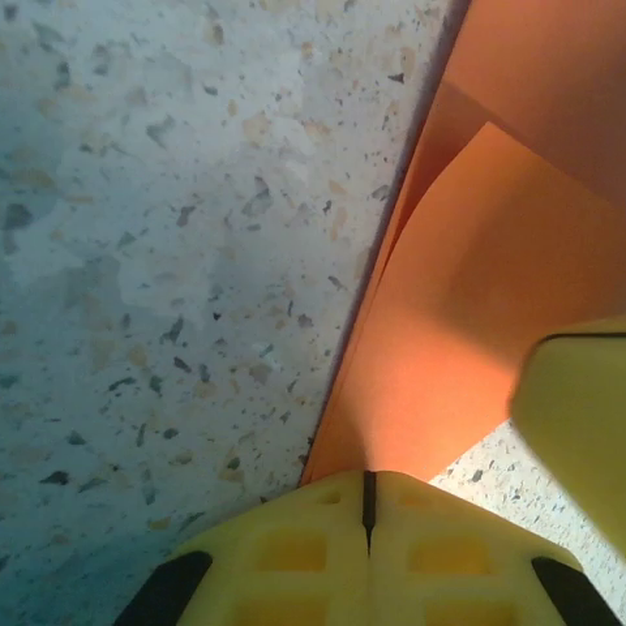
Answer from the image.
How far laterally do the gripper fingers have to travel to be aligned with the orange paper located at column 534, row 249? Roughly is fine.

Right 3cm

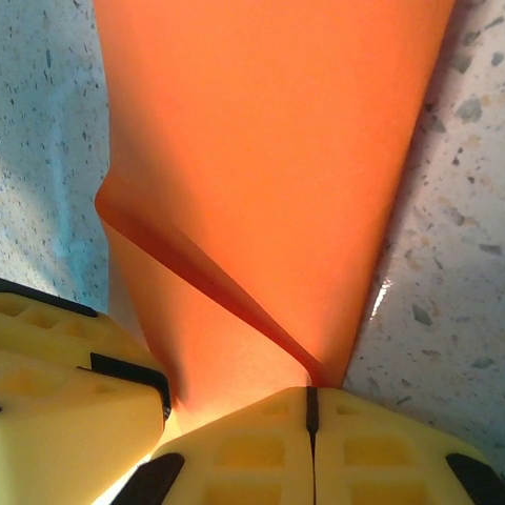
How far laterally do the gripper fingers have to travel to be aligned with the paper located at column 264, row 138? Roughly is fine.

Left 1cm

